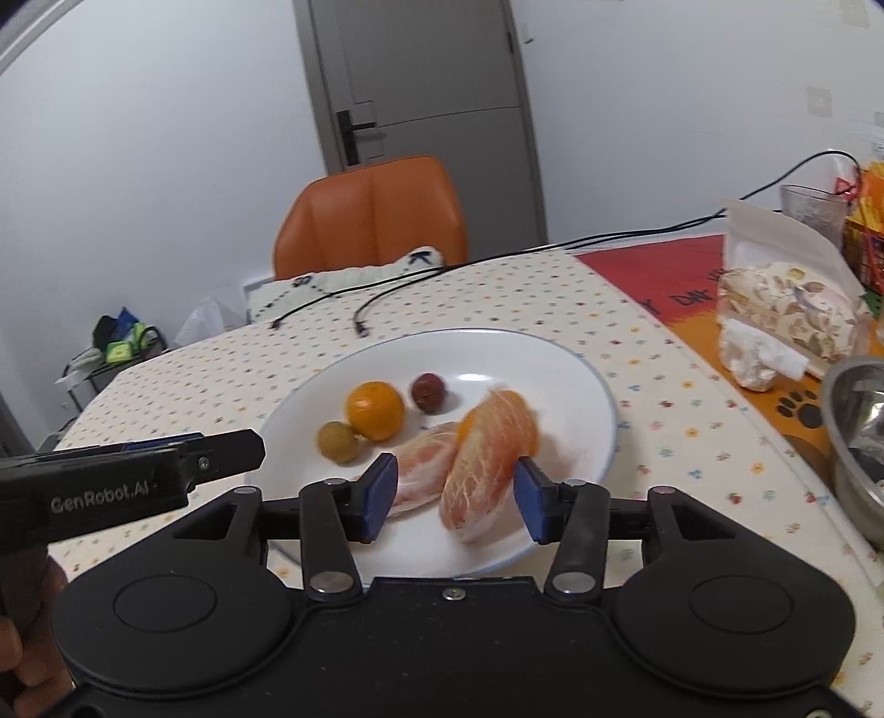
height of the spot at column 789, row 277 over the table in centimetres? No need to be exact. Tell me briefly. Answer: Its height is 6 centimetres.
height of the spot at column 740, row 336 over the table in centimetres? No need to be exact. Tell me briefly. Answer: Its height is 3 centimetres.
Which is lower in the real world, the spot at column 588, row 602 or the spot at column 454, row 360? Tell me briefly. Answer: The spot at column 454, row 360 is lower.
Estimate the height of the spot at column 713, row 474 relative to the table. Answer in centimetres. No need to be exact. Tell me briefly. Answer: It's 0 centimetres up.
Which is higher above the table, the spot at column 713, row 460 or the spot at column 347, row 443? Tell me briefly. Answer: It's the spot at column 347, row 443.
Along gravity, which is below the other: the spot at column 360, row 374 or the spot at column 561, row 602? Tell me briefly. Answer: It's the spot at column 360, row 374.
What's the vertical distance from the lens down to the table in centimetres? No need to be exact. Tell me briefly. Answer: The camera is at 17 centimetres.
